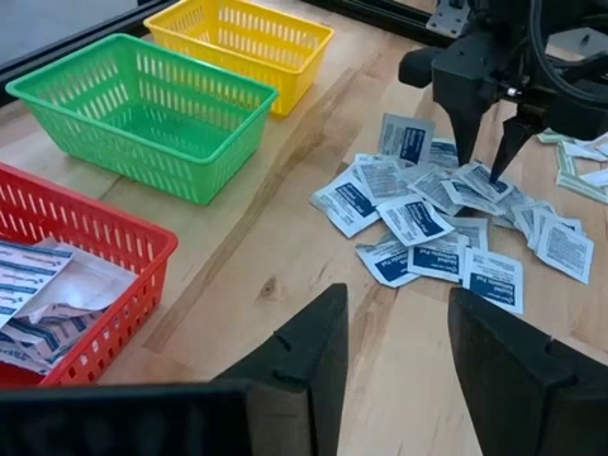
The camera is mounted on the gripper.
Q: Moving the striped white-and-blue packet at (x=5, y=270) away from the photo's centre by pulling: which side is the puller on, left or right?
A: left
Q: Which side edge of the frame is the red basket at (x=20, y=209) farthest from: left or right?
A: right
